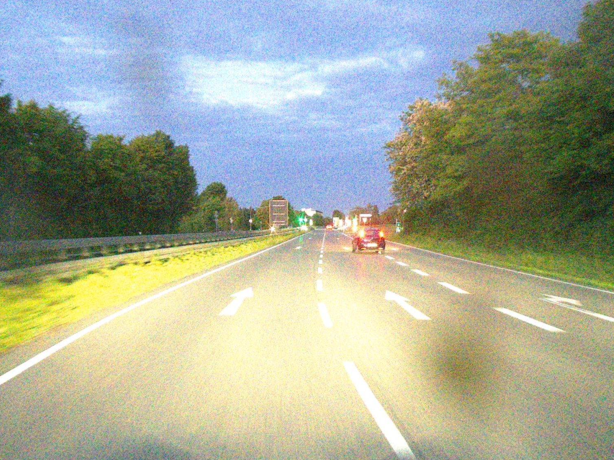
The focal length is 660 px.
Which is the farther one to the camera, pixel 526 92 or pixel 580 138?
pixel 526 92

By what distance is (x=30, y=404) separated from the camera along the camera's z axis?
18.2 ft

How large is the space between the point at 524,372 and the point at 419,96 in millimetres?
68767

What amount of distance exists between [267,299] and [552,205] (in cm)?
2274

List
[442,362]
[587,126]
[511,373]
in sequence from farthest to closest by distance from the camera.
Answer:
[587,126]
[442,362]
[511,373]

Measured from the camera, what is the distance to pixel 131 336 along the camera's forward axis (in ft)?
29.5

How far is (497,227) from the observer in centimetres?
4424

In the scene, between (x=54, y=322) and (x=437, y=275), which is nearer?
(x=54, y=322)

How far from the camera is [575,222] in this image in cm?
3347

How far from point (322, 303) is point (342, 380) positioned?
6745mm

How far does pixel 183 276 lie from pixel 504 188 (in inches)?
1247

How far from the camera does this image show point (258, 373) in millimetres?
6926

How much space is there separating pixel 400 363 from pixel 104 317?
529cm

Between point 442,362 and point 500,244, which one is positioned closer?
point 442,362

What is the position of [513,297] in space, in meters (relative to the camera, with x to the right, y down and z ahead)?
(4.70, 1.47, 15.18)

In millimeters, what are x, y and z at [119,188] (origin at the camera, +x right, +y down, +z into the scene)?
(-16718, -3498, 58369)

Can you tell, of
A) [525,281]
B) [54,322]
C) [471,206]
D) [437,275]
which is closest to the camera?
[54,322]

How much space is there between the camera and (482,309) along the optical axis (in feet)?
42.1

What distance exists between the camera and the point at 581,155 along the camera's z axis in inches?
1104

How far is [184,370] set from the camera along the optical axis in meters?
6.97

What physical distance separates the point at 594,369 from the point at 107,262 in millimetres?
10688

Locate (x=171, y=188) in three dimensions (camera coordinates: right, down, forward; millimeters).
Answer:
(-15393, -4528, 74507)

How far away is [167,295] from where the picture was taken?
553 inches
